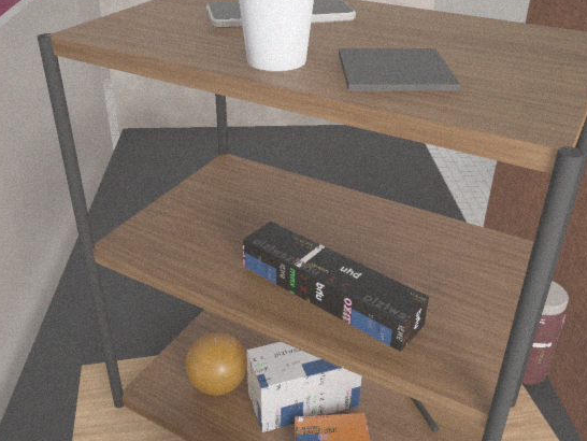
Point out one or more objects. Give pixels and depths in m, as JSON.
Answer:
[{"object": "box", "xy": [297, 385], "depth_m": 0.746}]

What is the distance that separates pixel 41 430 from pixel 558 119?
2.337 ft

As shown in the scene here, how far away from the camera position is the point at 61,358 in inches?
35.07

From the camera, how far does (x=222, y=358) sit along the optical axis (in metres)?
0.781

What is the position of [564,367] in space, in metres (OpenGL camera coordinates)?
(0.578, -0.311, -1.334)

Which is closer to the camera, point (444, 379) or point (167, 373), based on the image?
point (444, 379)

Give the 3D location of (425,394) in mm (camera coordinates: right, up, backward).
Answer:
(111, -147, -529)

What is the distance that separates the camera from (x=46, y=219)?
1079 millimetres

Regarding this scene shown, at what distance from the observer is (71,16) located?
1.226 meters

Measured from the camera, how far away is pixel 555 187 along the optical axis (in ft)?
1.232

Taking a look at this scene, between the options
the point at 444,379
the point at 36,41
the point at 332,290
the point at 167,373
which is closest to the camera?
the point at 444,379

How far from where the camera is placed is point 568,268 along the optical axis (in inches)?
51.17

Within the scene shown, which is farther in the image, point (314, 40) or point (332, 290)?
point (332, 290)

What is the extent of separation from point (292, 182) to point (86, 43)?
34.7cm

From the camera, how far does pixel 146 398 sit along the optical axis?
0.813 m

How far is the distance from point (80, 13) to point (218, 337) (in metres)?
0.847

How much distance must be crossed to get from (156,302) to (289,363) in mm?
319

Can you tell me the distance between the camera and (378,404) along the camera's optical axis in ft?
2.658
